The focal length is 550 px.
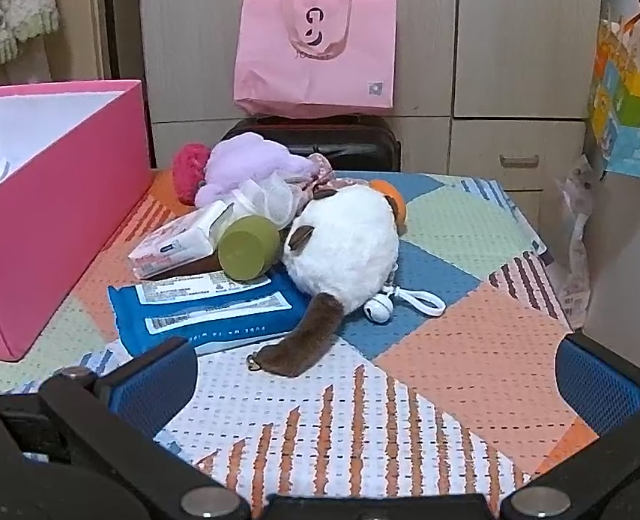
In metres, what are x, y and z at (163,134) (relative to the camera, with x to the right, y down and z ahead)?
(-0.377, -0.293, 1.279)

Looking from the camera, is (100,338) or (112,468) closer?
(112,468)

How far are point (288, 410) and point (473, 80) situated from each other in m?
1.079

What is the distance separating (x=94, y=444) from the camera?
2.70 inches

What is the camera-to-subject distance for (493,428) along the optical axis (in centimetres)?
28.4

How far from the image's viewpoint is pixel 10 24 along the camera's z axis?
108.1 centimetres

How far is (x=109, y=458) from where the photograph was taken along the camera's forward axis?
66 millimetres

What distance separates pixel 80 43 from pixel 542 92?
45.75 inches

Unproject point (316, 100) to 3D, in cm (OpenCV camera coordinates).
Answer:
(-0.9, -31.2, 106.5)

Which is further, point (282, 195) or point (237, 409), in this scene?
point (282, 195)

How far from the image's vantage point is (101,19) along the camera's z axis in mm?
1265

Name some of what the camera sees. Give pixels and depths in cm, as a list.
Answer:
- pink bag (316, 55): 105.4 cm
- blue flat pack (207, 306): 35.4 cm

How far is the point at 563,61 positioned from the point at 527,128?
188mm

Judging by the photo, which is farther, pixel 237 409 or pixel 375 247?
pixel 375 247

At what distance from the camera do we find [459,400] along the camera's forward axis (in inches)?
11.91

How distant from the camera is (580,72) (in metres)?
1.169

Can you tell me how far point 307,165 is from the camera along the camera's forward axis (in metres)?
0.468

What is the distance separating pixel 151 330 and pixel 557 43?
1166 millimetres
